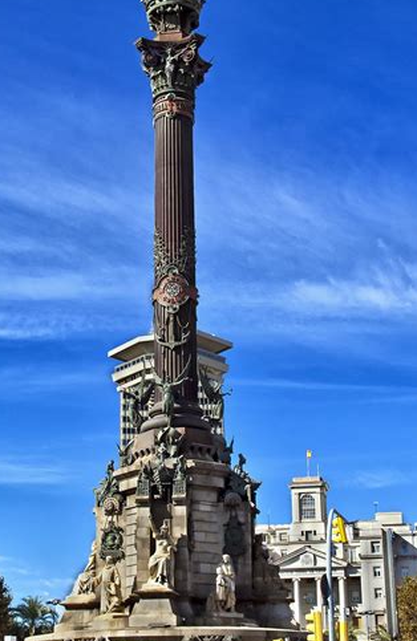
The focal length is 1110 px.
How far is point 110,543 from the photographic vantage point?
45454mm

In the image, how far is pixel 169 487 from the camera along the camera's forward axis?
43.8 m

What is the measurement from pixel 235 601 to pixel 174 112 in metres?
21.5

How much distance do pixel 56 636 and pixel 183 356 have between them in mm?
12595

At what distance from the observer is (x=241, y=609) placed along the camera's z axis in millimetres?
44547

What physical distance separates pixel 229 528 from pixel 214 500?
1.28 meters

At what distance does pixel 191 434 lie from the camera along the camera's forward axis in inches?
1805

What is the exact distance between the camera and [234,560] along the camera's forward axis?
4512 cm

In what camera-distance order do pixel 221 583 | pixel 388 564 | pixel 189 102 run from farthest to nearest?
pixel 189 102
pixel 221 583
pixel 388 564

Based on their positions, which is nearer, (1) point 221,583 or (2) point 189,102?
(1) point 221,583

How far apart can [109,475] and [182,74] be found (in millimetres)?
18322

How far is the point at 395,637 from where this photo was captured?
21.0 metres

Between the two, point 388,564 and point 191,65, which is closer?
point 388,564

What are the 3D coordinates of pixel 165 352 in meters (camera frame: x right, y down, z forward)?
(-1.86, 1.37, 47.79)

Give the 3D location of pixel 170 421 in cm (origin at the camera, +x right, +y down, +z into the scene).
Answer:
(-156, 414, 4567)

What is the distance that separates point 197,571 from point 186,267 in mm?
13196

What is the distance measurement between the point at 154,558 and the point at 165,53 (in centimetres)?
2286

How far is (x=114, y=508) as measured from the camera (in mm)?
45960

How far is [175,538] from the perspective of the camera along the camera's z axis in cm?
4318

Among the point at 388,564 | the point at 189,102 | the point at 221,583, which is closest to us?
the point at 388,564

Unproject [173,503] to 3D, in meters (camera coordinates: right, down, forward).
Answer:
(-1.39, 7.19, 43.68)

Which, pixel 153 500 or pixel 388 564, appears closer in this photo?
pixel 388 564

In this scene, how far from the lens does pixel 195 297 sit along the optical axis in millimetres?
48965
